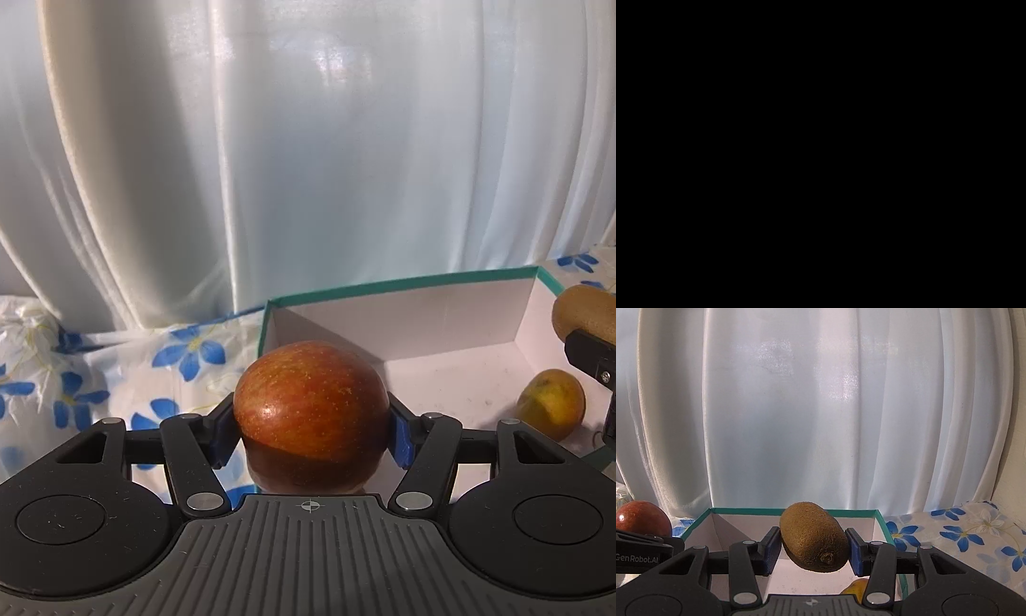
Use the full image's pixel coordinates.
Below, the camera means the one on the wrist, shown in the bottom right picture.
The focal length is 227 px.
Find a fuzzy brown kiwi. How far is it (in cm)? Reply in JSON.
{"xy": [813, 541], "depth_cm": 11.1}
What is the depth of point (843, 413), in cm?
40.1
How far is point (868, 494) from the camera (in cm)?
47.6
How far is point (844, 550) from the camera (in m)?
0.113
